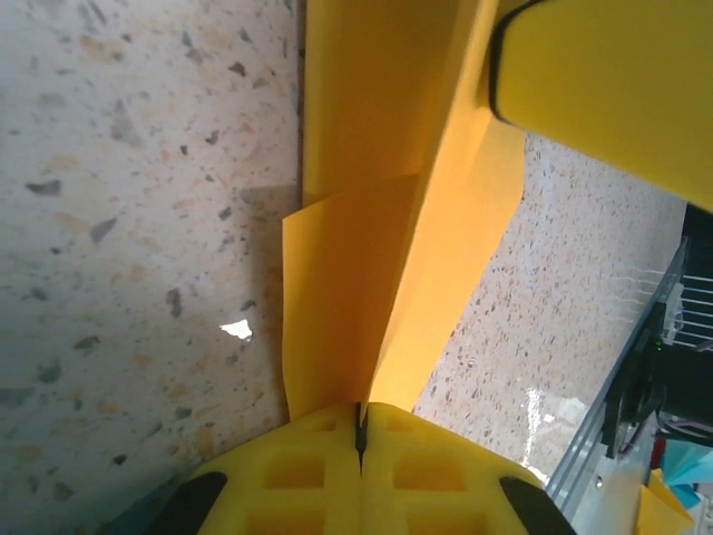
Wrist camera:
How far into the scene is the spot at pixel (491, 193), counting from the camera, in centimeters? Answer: about 12.9 centimeters
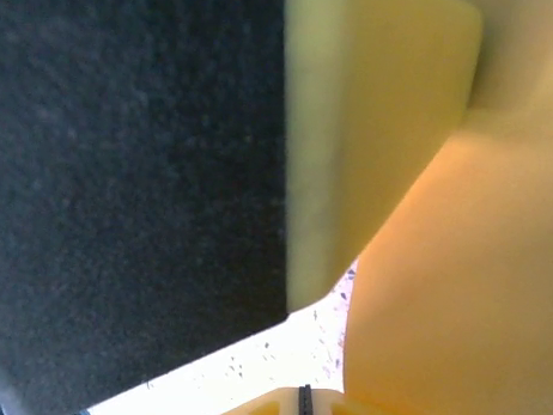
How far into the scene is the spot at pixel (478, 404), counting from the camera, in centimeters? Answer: about 7.4 centimeters
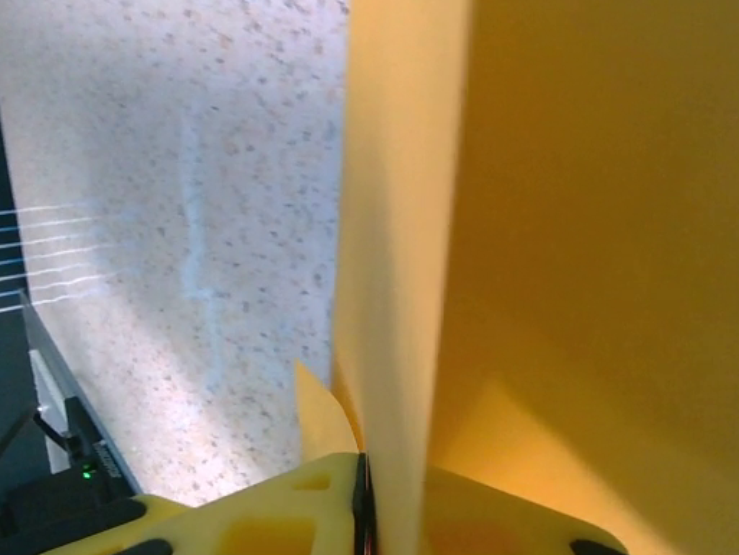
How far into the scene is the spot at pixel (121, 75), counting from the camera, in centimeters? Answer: about 23.9 centimeters
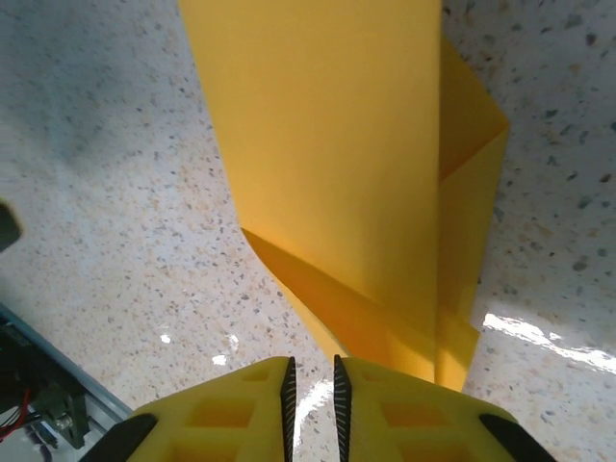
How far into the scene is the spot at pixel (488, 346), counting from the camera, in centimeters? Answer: about 11.6 centimeters
